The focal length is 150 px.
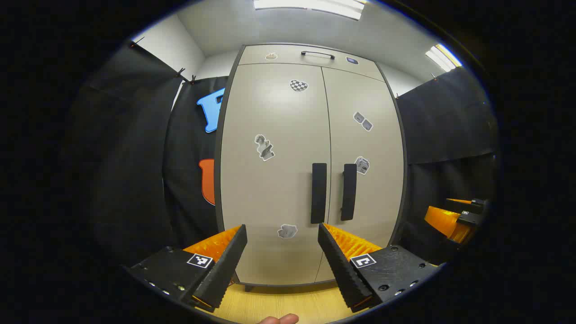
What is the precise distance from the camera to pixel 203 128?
0.676 meters

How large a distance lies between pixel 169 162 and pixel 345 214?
833 millimetres

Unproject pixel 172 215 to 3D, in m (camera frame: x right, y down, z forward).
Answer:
(-0.631, 0.318, 0.551)

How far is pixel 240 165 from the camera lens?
29.0 centimetres

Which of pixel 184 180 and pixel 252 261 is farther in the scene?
pixel 184 180

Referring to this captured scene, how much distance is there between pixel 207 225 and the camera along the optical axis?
59.5cm

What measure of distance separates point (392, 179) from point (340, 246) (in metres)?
0.312

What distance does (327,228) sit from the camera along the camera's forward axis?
13.6 cm

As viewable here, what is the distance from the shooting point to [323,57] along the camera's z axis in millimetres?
317

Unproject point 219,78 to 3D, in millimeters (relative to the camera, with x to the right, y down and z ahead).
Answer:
(-455, -657, 729)

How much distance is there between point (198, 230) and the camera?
22.84 inches

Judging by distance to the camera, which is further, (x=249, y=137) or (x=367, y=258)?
(x=249, y=137)

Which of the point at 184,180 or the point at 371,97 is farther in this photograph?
the point at 184,180

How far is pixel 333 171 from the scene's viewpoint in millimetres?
303

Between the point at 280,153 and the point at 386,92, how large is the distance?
39.0 centimetres

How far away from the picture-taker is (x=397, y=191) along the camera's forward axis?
304 millimetres

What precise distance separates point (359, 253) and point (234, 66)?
48.7 centimetres
